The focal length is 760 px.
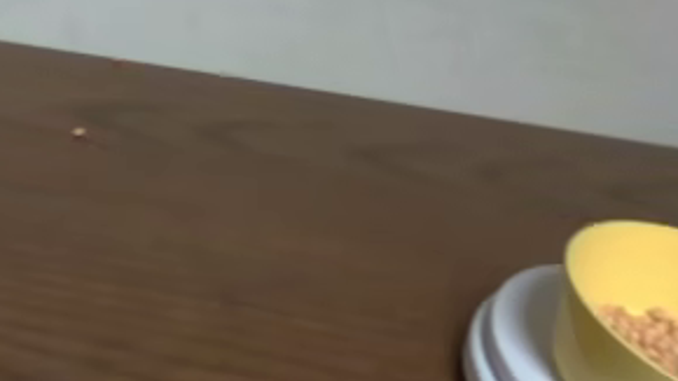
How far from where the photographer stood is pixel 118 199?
422 mm

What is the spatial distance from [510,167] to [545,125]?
113 millimetres

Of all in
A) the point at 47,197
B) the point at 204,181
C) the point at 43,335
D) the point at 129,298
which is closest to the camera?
the point at 43,335

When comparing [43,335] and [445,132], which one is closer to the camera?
[43,335]

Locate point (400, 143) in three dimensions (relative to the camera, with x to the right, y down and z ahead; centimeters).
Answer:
(4.3, -3.5, 57.9)

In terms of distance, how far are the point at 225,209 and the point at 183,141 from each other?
80 millimetres

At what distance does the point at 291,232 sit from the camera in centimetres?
44.1

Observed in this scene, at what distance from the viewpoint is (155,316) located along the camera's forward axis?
0.350m

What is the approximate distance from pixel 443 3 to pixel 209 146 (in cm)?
23.3

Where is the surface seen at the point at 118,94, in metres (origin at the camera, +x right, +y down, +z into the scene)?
(-0.161, -0.070, 0.535)

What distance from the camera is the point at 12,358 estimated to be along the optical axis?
30.2cm

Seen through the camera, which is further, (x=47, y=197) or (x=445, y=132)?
(x=445, y=132)

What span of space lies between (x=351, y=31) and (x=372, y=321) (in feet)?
0.964

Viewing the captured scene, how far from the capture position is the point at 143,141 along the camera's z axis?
1.590ft

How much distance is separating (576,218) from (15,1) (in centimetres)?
43.8

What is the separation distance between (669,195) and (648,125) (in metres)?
0.107

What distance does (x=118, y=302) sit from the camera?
13.78 inches

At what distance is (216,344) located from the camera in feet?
1.130

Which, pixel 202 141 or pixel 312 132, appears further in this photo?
pixel 312 132

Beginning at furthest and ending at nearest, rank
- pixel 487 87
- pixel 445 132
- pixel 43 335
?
pixel 487 87 > pixel 445 132 > pixel 43 335

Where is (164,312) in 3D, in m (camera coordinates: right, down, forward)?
(-0.083, 0.058, 0.353)

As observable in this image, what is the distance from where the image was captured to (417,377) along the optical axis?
365mm

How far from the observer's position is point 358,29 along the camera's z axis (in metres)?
0.614
